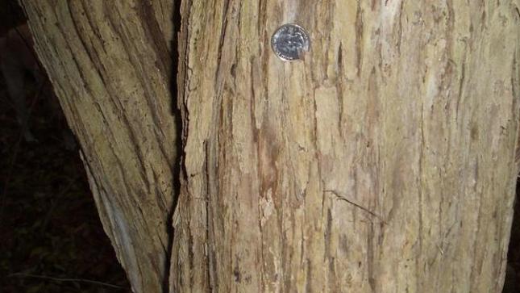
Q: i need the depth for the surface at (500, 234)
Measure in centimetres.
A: 59.4
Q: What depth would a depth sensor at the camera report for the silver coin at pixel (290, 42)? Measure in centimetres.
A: 53.2
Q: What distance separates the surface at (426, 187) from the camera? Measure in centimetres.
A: 55.7
